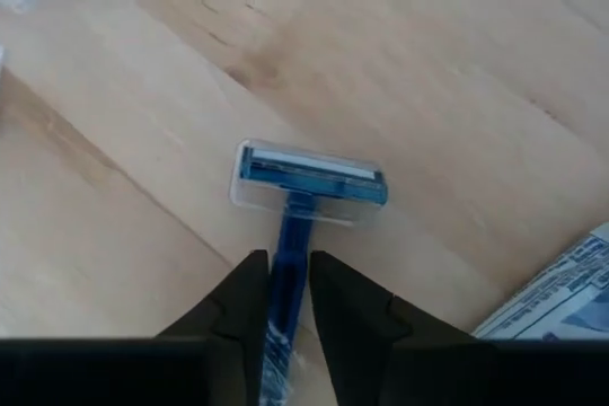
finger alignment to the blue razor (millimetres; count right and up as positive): [10, 27]
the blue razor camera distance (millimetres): 96
